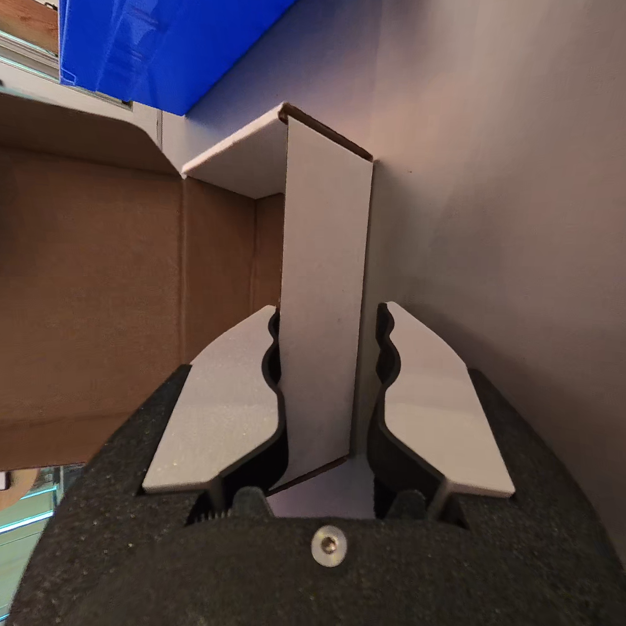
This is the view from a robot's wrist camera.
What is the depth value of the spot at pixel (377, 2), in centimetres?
15.4 cm.
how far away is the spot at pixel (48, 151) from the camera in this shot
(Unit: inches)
6.7 in.
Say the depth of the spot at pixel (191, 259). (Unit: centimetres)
20.0 cm.
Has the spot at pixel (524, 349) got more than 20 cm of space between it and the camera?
No.
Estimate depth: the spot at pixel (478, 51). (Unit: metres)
0.116 m.
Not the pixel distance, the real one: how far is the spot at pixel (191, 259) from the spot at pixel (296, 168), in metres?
0.107 m.
